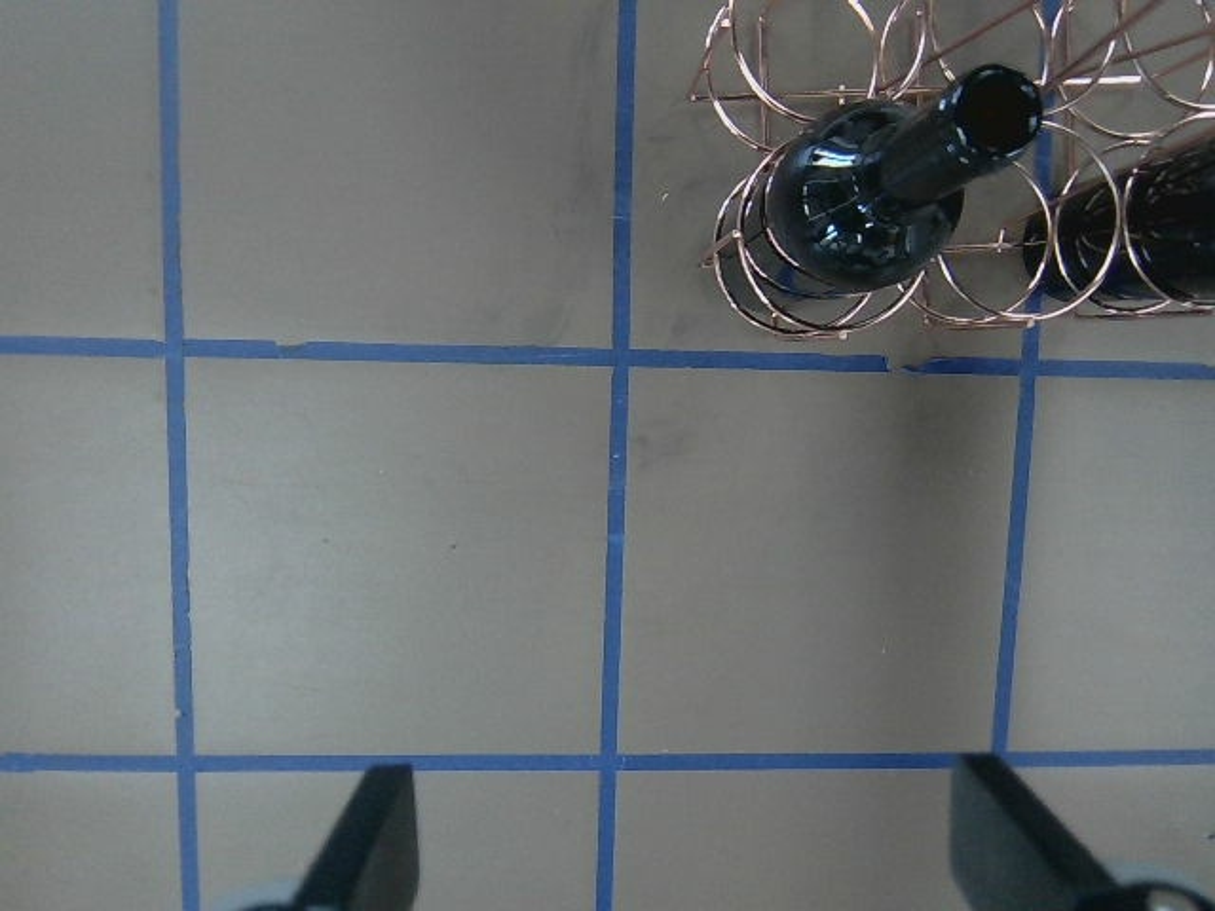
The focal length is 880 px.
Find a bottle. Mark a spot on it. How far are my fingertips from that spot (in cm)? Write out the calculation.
Where the fingertips would meet: at (678, 779), depth ~ 16.0 cm
Bottle: at (859, 204), depth ~ 31.5 cm
Forward = object depth - fingertip depth = 31.5 - 16.0 = 15.5 cm
Right of the fingertips ~ 7.5 cm
Down from the fingertips ~ -14.8 cm
Distance = sqrt(forward**2 + right**2 + down**2) = sqrt(15.5**2 + 7.5**2 + (-14.8)**2) = 22.7 cm
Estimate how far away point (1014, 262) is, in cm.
50.1
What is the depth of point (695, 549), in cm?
51.0
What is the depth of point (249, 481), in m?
0.491
